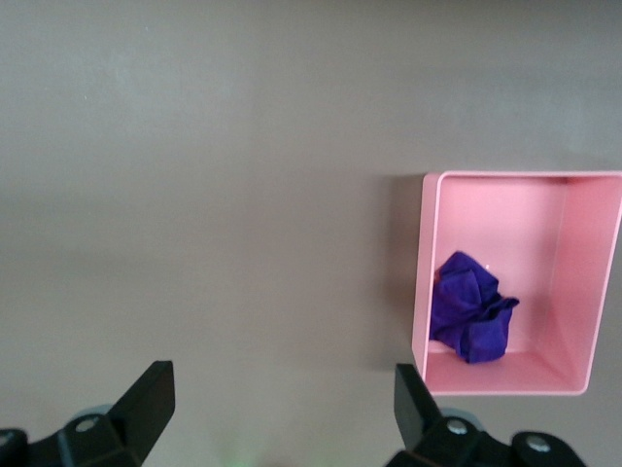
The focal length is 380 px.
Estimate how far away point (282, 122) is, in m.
0.553
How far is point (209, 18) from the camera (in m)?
0.522
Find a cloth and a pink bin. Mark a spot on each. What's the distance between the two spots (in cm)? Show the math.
Cloth: at (471, 315), depth ~ 59.7 cm
Pink bin: at (540, 229), depth ~ 59.2 cm
Gap across the image ~ 17.5 cm
Depth gap = 59.7 - 59.2 = 0.5 cm
Total distance = sqrt(gap across the image**2 + depth gap**2) = sqrt(17.5**2 + 0.5**2) = 17.5 cm
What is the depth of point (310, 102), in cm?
54.7
